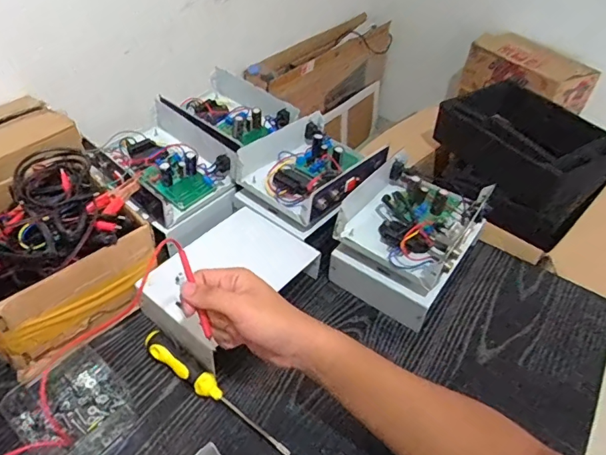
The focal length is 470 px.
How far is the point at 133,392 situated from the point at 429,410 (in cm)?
32.8

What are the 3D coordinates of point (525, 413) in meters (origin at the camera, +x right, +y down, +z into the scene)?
(0.261, 0.218, 0.585)

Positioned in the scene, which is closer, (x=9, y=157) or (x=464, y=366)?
(x=464, y=366)

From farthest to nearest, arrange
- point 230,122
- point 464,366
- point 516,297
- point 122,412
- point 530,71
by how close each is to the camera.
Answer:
1. point 530,71
2. point 230,122
3. point 516,297
4. point 464,366
5. point 122,412

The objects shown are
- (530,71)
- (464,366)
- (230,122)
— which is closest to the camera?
(464,366)

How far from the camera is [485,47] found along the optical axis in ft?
5.71

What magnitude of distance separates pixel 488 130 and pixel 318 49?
0.99 meters

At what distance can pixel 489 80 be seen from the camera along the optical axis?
1.86 metres

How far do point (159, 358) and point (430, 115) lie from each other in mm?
699

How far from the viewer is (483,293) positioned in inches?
27.65

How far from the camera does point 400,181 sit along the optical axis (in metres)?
0.76

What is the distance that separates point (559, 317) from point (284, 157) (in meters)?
0.46

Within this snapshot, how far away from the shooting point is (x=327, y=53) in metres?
1.69

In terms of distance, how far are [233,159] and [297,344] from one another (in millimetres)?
365

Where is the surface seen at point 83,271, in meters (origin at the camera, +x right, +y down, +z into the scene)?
(-0.255, 0.051, 0.533)

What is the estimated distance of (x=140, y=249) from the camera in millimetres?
573

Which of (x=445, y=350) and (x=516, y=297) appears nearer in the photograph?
(x=445, y=350)

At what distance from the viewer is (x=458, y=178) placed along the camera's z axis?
877mm

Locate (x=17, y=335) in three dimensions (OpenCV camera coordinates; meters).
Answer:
(-0.314, 0.118, 0.502)

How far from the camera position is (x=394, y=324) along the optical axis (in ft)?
2.13

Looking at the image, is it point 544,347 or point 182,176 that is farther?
point 182,176

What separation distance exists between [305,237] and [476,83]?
1.52 meters

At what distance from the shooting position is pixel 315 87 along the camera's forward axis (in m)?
1.82
